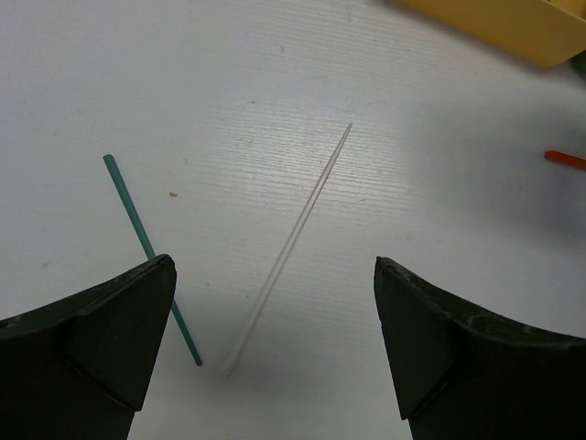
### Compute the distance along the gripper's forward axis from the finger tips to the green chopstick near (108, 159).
14.6 cm

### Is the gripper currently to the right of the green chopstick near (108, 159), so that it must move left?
Yep

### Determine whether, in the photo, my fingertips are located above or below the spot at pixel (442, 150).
Below

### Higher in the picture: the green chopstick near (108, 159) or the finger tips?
The green chopstick near (108, 159)

